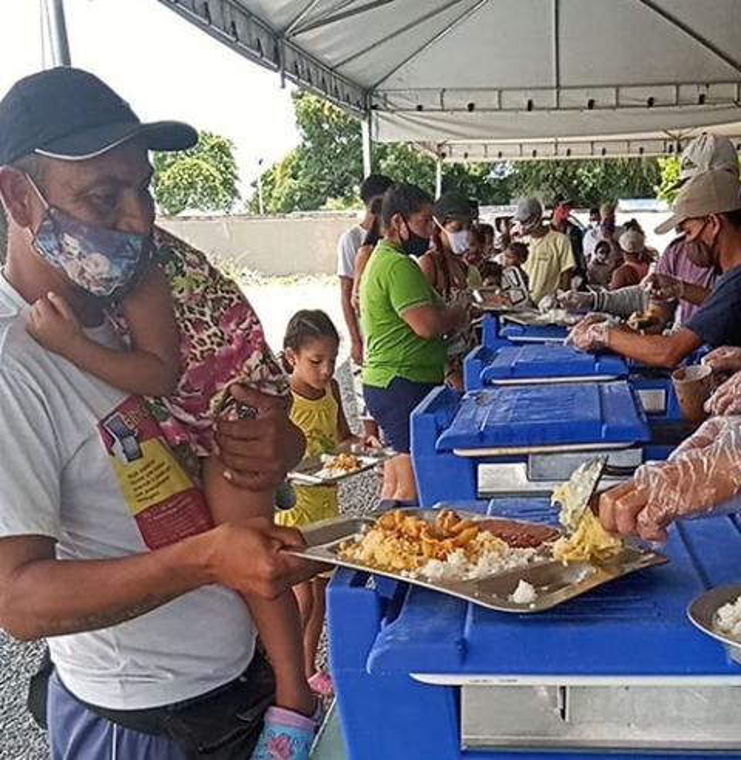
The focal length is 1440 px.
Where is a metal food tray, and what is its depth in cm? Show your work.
Location: (488, 587)
Edges: (290, 550), (664, 563)
Size in pixels = sqrt((664 - 290)**2 + (563 - 550)**2) = 374 px
Physical size ~ 39.5 cm
Depth = focal length * physical size / size in pixels = 1440 * 39.5 / 374 = 152.1 cm
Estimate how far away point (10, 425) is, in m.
1.43
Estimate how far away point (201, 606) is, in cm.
159.8
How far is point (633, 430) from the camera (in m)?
2.19
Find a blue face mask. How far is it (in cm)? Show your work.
Location: (90, 252)
Edges: (39, 227), (136, 274)
Size in pixels = sqrt((136 - 39)**2 + (274 - 227)**2) = 108 px
Physical size ~ 11.7 cm
Depth = focal length * physical size / size in pixels = 1440 * 11.7 / 108 = 156.0 cm
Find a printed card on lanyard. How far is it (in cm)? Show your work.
Location: (152, 476)
Edges: (116, 408), (182, 538)
Size in pixels = sqrt((182 - 116)**2 + (538 - 408)**2) = 146 px
Physical size ~ 15.8 cm
Depth = focal length * physical size / size in pixels = 1440 * 15.8 / 146 = 155.8 cm
